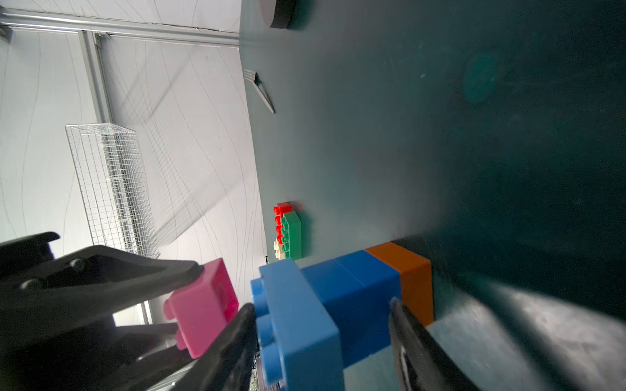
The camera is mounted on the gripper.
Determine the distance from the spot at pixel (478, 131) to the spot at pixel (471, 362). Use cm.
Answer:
Approximately 9.0 centimeters
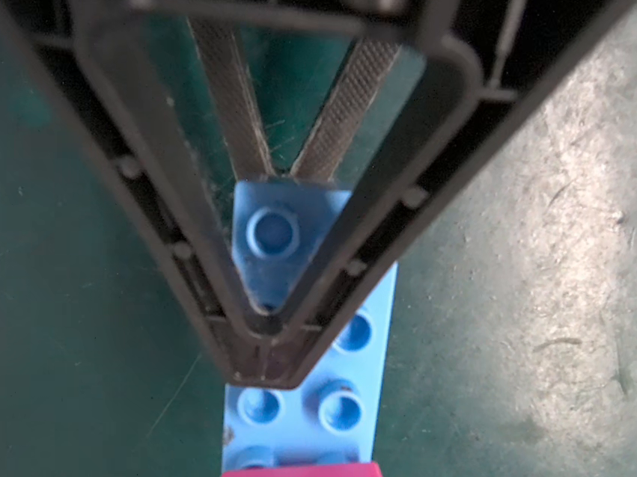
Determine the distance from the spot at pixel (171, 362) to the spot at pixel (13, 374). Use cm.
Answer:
Approximately 5.7 centimeters
